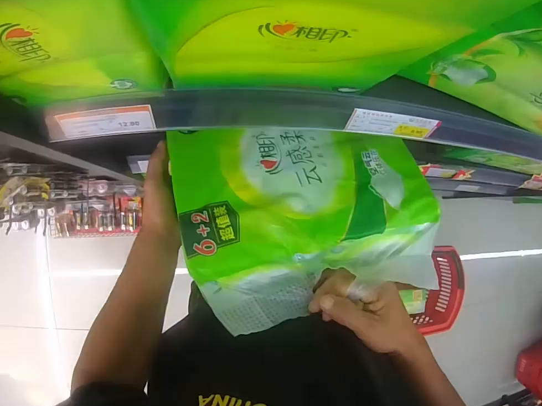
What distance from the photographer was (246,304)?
368 millimetres

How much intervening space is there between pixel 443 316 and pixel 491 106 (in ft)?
3.48

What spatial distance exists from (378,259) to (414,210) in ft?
0.23

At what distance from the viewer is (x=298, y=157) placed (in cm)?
40.2

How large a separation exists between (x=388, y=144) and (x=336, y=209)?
0.440 ft

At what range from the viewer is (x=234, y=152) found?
411 millimetres

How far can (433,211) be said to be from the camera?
0.37 m

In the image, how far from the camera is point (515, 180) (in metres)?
0.98

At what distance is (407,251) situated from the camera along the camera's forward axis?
381mm

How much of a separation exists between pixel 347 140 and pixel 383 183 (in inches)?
3.07

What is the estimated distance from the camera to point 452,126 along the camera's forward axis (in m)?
0.33

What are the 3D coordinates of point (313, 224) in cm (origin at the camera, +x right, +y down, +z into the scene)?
(4.4, 2.2, 35.6)

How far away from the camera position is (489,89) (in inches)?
10.43

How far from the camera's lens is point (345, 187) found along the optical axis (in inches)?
14.93

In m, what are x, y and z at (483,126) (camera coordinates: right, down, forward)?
(0.240, -0.096, 0.332)

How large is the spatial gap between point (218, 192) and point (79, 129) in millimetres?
167

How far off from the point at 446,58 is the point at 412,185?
7.22 inches

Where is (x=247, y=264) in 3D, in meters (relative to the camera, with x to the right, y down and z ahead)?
(-0.024, 0.063, 0.348)
